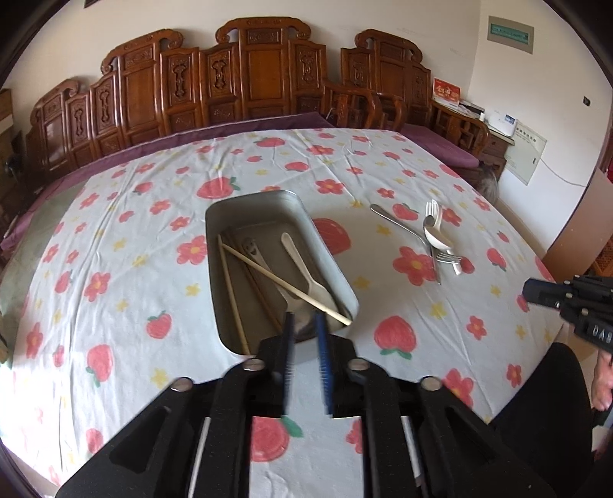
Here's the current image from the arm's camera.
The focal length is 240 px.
Q1. For this image, determine the depth of pixel (406, 269).
A) 109.9in B) 24.8in C) 11.8in D) 52.2in
A1. C

Q2. Compute the depth of pixel (163, 194) in camera coordinates.
A) 15.4in B) 6.2in C) 24.4in D) 9.8in
A2. A

Q3. How much farther off is pixel (163, 103) than pixel (372, 195)?
A) 81.1in B) 38.3in C) 18.1in D) 8.6in
A3. C

Q4. How far is pixel (256, 212) from me, looking through this camera?
A) 26.3in B) 12.6in C) 55.2in
A4. B

Q5. Let me check the distance from pixel (274, 364) to pixel (163, 103).
A) 55.2in B) 13.7in C) 6.8in D) 27.5in
A5. A

Q6. Pixel (274, 364): more than 2in from the lens or not?
A) Yes B) No
A6. A

Q7. What distance is pixel (304, 217) from the camera at?
A) 11.2in B) 24.0in
A7. A

